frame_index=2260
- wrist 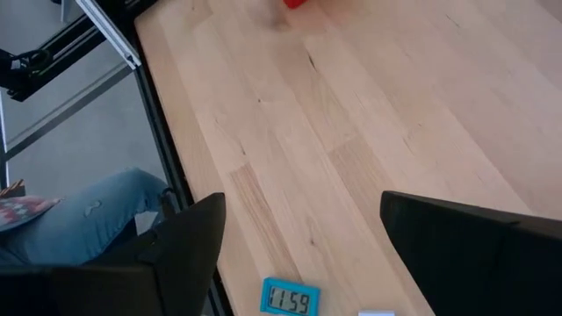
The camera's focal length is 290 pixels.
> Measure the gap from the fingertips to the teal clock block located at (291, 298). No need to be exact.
242mm
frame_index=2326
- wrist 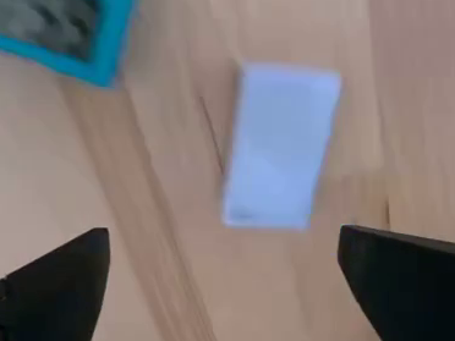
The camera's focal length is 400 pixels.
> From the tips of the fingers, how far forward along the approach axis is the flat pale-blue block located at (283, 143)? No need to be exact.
48mm
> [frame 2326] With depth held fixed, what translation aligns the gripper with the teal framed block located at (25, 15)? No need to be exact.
65mm left, 60mm up
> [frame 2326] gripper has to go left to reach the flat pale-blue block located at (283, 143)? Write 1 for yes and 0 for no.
0
